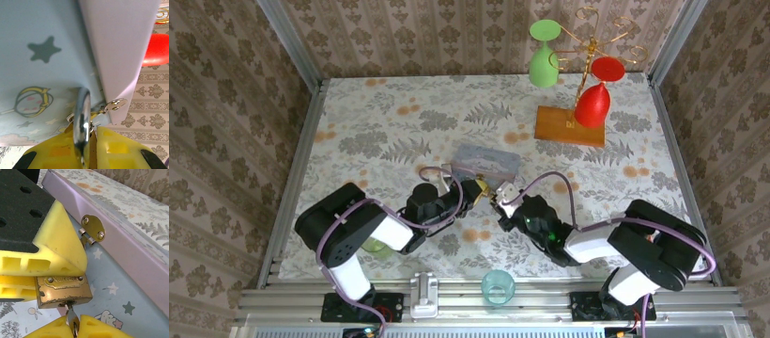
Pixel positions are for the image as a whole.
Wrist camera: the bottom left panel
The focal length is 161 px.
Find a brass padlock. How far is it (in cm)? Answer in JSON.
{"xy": [64, 290], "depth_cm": 8.5}
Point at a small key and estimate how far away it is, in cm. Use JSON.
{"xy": [71, 316], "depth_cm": 8.6}
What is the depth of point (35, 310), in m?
0.179
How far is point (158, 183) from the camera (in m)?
0.478
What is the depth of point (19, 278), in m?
0.088
